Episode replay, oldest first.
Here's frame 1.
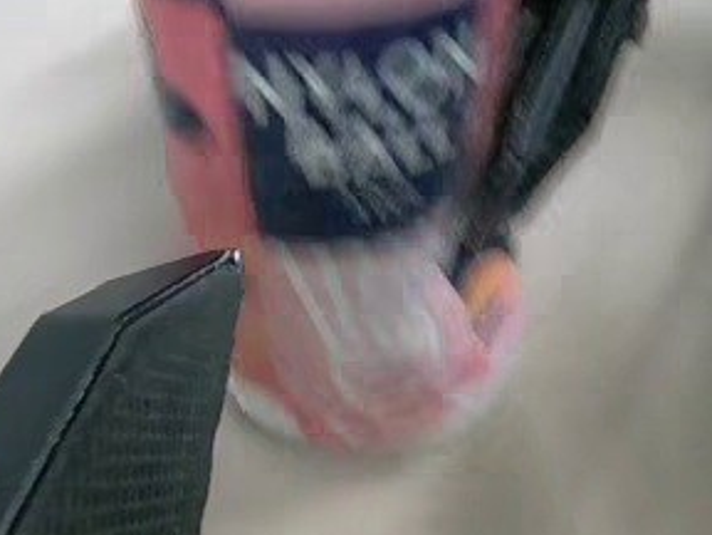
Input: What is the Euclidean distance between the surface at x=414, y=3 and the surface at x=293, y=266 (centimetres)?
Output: 5.1 cm
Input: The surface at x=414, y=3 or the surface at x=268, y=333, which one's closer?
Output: The surface at x=414, y=3
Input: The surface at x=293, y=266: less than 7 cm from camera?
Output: No
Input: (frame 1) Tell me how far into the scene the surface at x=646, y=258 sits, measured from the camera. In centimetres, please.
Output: 23.8 cm
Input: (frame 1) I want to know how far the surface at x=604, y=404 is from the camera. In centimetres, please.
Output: 20.4 cm
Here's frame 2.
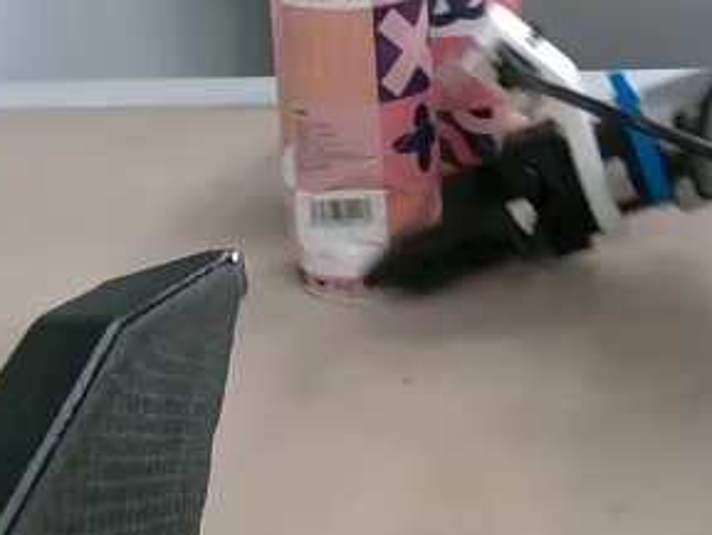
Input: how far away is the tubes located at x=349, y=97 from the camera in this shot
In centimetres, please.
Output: 42.2 cm
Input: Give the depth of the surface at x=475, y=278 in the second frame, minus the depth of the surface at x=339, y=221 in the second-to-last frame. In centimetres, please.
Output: 30.3 cm
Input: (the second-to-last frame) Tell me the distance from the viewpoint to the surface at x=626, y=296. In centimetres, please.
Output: 22.9 cm
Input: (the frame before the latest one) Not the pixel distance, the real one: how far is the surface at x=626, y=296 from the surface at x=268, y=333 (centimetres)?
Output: 9.4 cm
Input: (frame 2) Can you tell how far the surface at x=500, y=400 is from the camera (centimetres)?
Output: 36.7 cm
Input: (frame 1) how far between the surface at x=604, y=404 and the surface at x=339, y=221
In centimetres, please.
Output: 8.3 cm
